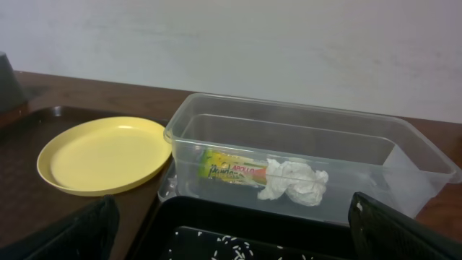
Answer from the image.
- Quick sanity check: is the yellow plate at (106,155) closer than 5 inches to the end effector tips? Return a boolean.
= false
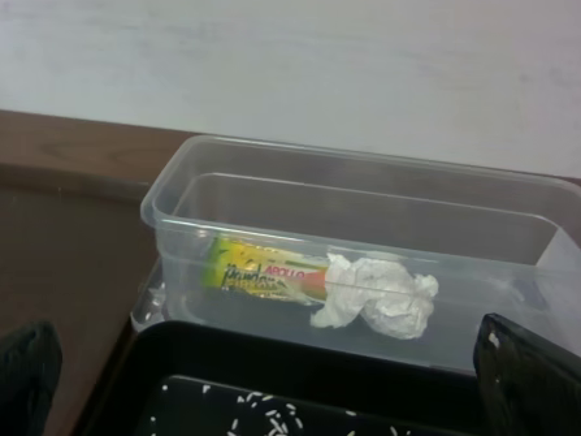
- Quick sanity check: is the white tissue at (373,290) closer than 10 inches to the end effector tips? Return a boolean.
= true
